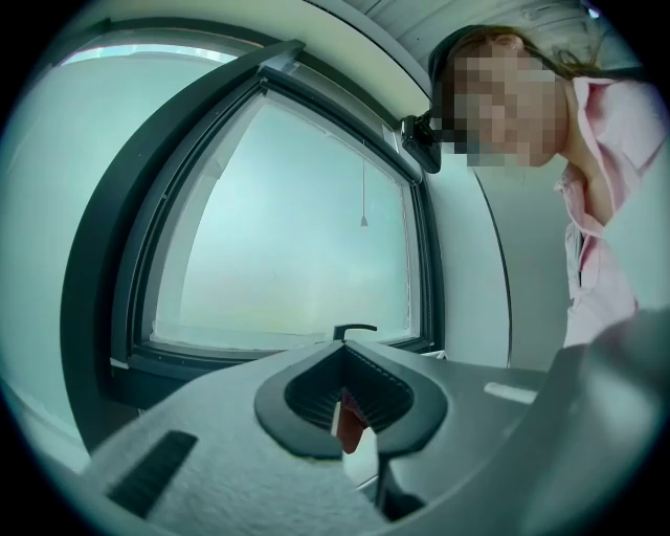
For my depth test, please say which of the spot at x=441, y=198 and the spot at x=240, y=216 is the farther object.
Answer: The spot at x=441, y=198
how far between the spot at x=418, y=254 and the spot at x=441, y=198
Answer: About 33.0 cm
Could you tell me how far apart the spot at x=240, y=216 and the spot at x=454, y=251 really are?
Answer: About 77.1 cm
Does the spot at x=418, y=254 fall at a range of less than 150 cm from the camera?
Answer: Yes
